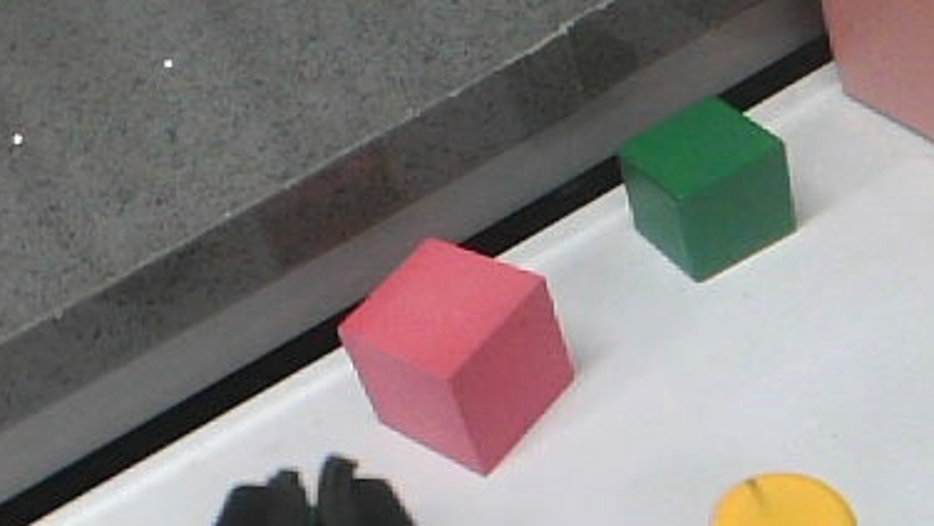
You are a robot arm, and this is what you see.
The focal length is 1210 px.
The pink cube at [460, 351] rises 6 centimeters from the table.
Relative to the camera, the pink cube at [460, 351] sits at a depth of 45 centimeters.
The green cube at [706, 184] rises 5 centimeters from the table.
